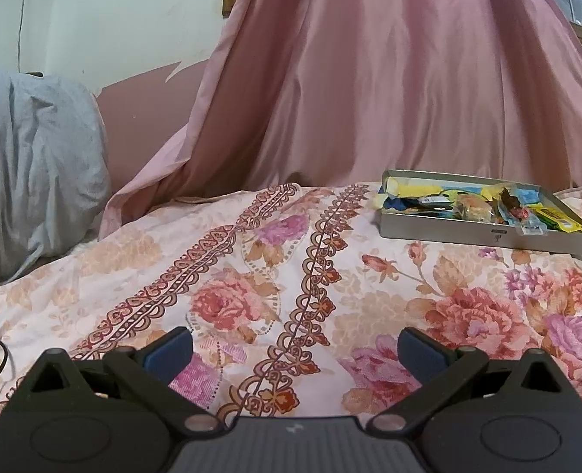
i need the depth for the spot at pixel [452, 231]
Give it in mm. 385 mm
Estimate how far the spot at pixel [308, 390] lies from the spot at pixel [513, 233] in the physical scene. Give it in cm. 33.6 cm
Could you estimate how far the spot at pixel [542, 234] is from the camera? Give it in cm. 33.8 cm
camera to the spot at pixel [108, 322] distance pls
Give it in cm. 29.0 cm
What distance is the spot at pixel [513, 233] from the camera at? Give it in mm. 354 mm
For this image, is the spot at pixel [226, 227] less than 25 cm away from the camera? No
